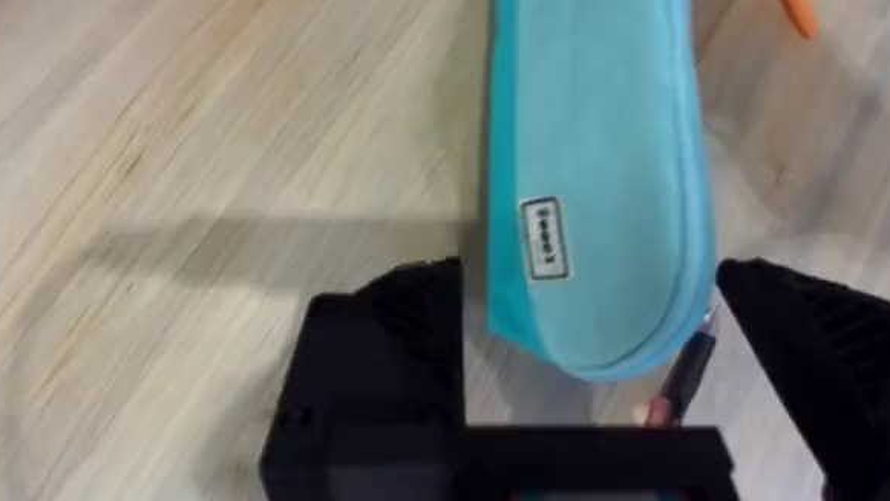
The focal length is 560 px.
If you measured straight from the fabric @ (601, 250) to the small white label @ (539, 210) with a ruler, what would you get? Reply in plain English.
Around 30 millimeters, point to point.
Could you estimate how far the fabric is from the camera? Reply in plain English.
Approximately 202 millimeters.
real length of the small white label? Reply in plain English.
31 millimeters.
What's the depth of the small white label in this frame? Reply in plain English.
219 millimeters.
